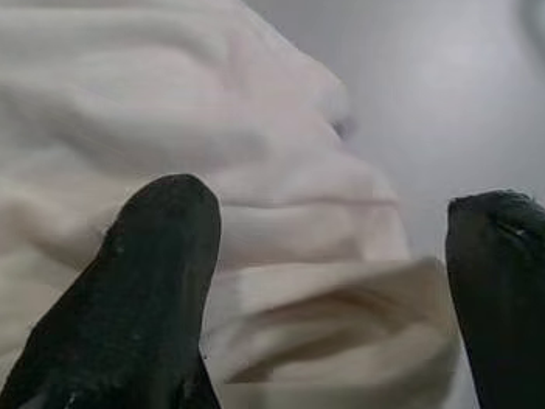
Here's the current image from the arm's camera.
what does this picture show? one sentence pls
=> It's a close-up of wrinkled, light-coloured cloth on a grey background, with a pair of black gripper fingertips in front of it.
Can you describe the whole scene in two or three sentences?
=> Crumpled pale fabric, white to cream in colour, fills much of the view and lies against a plain grey surface. Two dark gripper fingers reach in from the bottom, one on the left and one at the right edge. The image is a bit soft and the cloth has several loose folds.
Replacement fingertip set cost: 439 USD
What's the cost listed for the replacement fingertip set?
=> The replacement fingertip set is listed at 439 USD.
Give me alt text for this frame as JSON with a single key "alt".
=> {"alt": "Two black gripper fingers over rumpled off-white cloth on a grey surface"}
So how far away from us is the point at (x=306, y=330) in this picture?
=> It's roughly 113mm from the lens.
